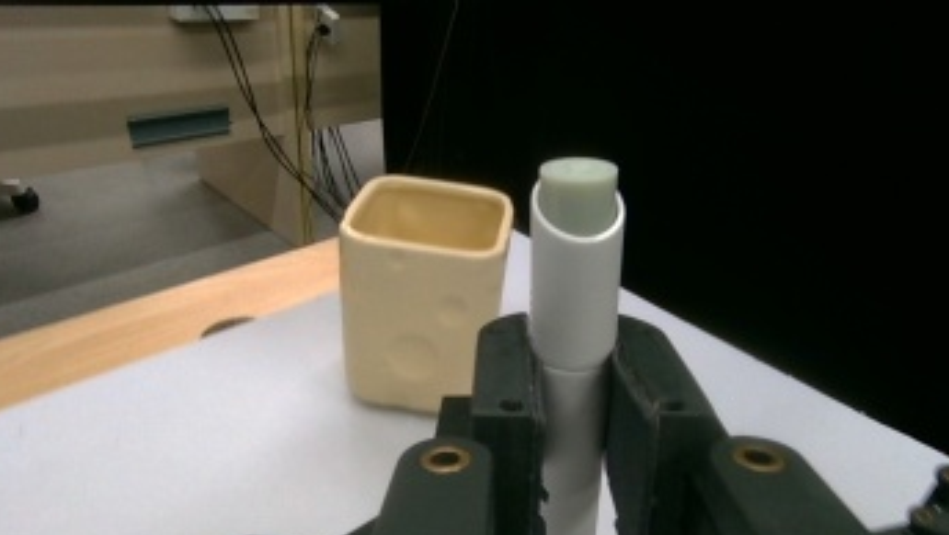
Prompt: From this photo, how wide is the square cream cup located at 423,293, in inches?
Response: roughly 3.1 in

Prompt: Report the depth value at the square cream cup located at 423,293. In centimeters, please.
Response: It's roughly 28.8 cm from the lens.

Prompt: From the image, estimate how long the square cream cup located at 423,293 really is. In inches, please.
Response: Around 5.1 in, longest side.

